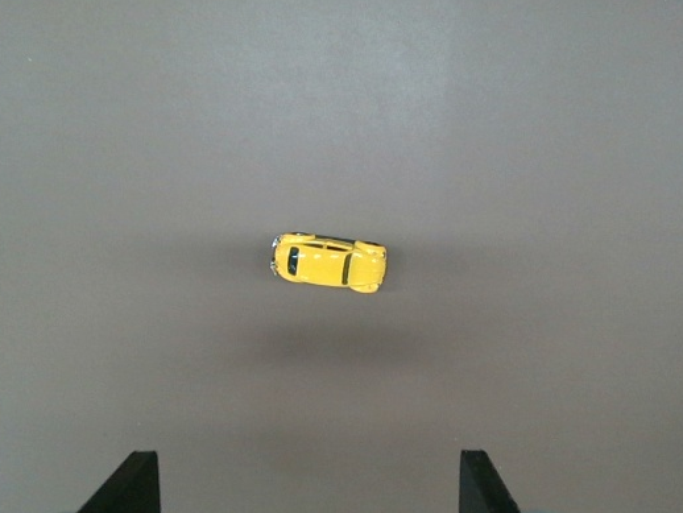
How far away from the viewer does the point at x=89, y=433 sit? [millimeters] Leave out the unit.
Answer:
544
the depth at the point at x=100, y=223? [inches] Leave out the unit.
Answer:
19.5
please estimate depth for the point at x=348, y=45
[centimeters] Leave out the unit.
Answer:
45.9
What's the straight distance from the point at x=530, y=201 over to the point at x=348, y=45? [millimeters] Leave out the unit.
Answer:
221
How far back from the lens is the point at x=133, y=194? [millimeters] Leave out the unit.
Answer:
490
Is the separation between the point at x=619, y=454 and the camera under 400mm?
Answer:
No.
